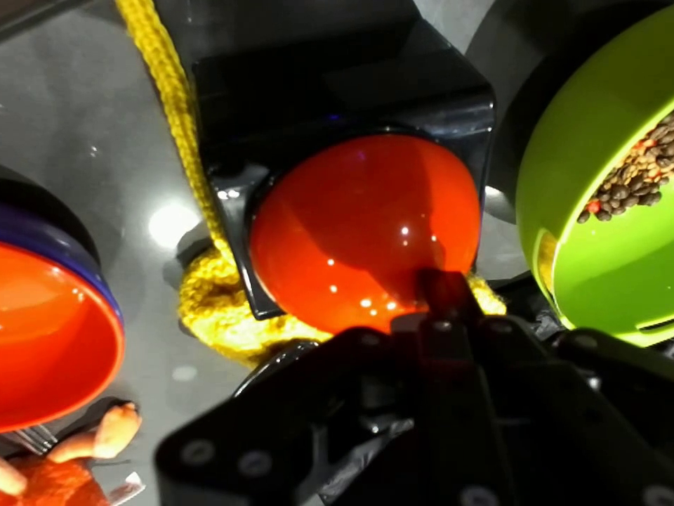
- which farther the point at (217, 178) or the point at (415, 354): the point at (217, 178)
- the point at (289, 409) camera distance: 97 mm
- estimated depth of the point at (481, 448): 78 mm
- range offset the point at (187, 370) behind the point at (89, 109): 140 mm
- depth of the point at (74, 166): 242 mm
